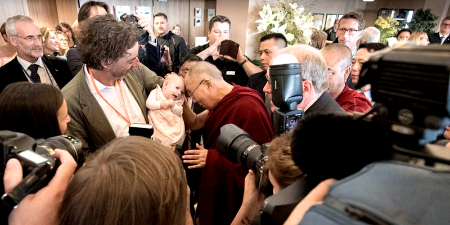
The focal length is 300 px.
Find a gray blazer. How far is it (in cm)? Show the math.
Location: (93, 112)
Opposite edges: (66, 132), (154, 73)
Apparent size = √((154 − 66)² + (132 − 73)²) = 106 px
True size ≈ 46.1 cm
Depth = focal length × true size / apparent size = 300 × 46.1 / 106 = 130.5 cm
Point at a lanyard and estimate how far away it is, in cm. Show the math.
Location: (121, 95)
Opposite edges: (88, 68), (130, 124)
Apparent size = √((130 − 88)² + (124 − 68)²) = 70 px
True size ≈ 32.9 cm
Depth = focal length × true size / apparent size = 300 × 32.9 / 70 = 141.0 cm
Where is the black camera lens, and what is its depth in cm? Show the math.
Location: (62, 145)
Opposite edges: (37, 144), (80, 148)
Apparent size = √((80 − 37)² + (148 − 144)²) = 43 px
True size ≈ 12.0 cm
Depth = focal length × true size / apparent size = 300 × 12.0 / 43 = 83.7 cm
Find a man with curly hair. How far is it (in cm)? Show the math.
Location: (108, 82)
Opposite edges: (98, 148), (113, 16)
Apparent size = √((113 − 98)² + (148 − 16)²) = 133 px
True size ≈ 57.8 cm
Depth = focal length × true size / apparent size = 300 × 57.8 / 133 = 130.4 cm
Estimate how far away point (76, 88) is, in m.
1.306
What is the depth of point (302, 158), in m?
0.622
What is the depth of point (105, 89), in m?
1.366
